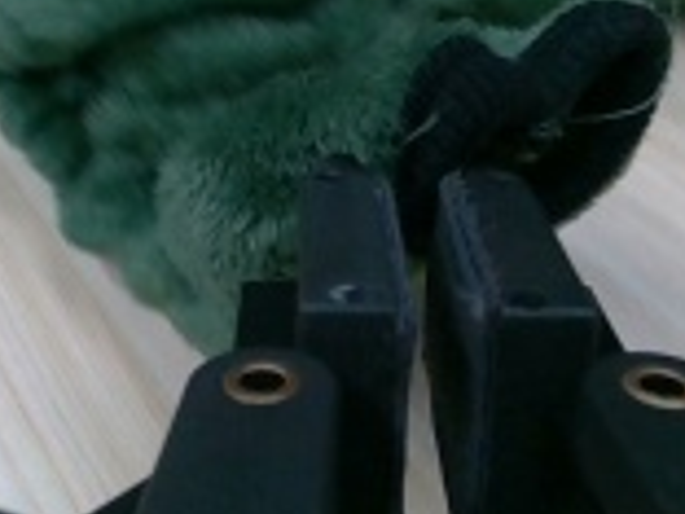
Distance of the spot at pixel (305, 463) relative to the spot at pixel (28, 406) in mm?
131
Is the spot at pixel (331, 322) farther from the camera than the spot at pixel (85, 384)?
Nope.
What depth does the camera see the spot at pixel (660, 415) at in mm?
66
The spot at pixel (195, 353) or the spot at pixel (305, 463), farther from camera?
spot at pixel (195, 353)
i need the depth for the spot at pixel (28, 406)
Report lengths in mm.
179
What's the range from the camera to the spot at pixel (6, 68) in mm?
178
